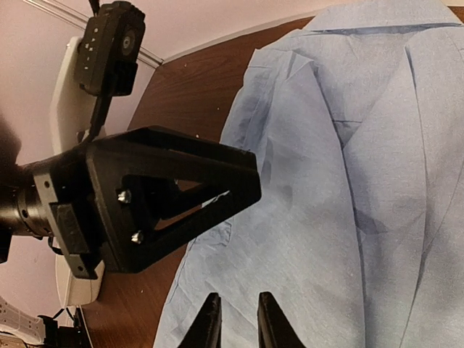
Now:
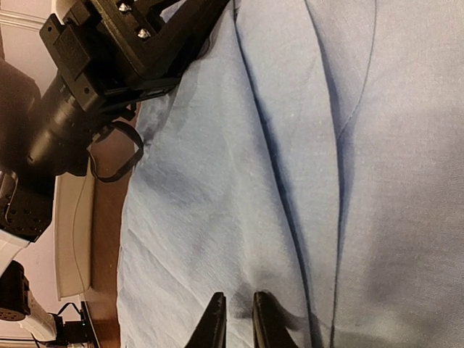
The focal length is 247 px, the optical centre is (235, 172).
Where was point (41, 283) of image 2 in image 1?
[36, 280]
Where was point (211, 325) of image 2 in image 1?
on the gripper
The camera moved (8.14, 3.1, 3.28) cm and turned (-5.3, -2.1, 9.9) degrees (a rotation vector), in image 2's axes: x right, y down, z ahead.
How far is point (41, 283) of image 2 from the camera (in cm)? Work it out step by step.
Match in image 1: (36, 280)
Lens distortion: too large to triangulate
Depth by eye ≈ 55.5 cm
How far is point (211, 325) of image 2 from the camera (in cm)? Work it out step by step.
Match in image 1: it moves with the camera, so can't triangulate
Depth by eye ≈ 6.7 cm
